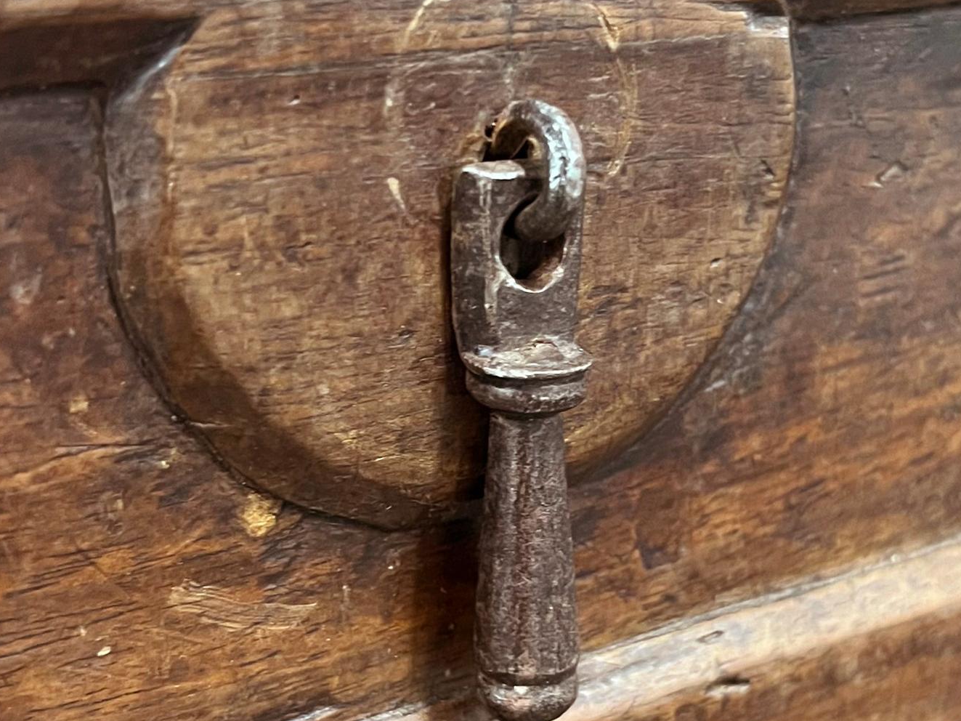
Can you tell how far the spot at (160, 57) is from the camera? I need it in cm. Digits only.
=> 27.2
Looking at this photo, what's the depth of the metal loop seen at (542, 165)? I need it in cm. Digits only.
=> 28.5
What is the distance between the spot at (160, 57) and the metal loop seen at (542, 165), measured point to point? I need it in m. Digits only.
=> 0.042
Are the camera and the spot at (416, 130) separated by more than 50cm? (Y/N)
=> N
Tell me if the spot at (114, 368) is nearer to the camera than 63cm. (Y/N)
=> Y
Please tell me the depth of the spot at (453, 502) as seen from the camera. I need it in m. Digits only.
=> 0.304
